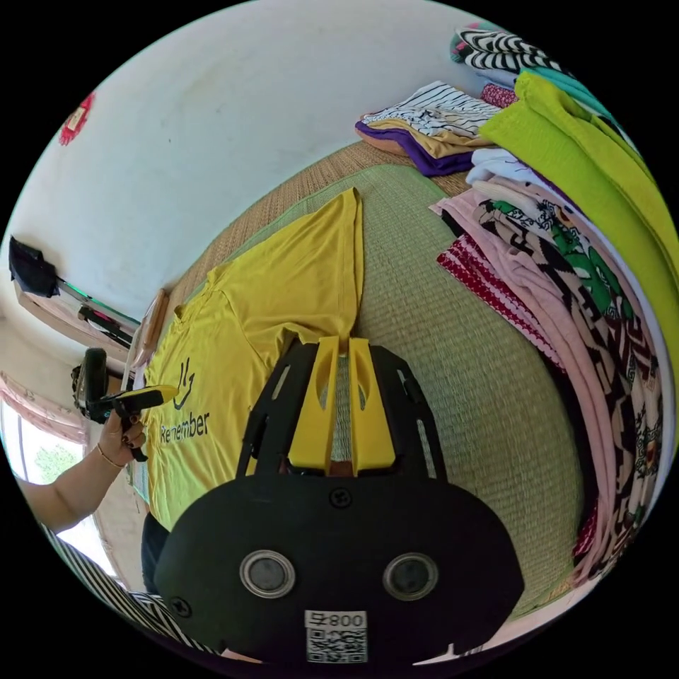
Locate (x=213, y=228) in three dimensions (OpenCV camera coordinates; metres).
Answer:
(-0.557, -0.499, 0.666)

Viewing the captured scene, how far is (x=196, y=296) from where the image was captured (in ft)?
1.81

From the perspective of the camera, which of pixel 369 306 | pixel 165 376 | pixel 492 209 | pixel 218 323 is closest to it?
pixel 492 209

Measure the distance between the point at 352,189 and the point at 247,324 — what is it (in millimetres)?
316

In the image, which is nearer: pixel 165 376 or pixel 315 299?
pixel 315 299

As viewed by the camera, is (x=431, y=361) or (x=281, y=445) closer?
(x=281, y=445)

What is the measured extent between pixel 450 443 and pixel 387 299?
0.16 metres

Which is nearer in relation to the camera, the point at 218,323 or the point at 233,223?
the point at 218,323

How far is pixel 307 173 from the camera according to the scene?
0.51 metres

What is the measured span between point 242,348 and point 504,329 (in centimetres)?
35.9

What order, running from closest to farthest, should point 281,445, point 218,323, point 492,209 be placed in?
point 281,445 → point 492,209 → point 218,323

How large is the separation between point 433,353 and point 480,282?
3.46 inches

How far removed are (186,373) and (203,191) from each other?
0.68m

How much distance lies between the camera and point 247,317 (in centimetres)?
33.8

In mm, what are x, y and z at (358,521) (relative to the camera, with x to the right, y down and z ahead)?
(4, 45, 39)

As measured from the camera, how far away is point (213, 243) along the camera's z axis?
69.9cm

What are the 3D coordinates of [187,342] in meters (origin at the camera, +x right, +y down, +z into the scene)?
(-0.452, -0.005, 0.476)

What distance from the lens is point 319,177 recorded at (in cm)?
45.3

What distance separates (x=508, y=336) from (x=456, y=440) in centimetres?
10.3

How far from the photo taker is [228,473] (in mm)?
235

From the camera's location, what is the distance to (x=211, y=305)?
45.1 centimetres

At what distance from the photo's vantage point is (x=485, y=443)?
0.406ft

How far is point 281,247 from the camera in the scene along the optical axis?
365mm
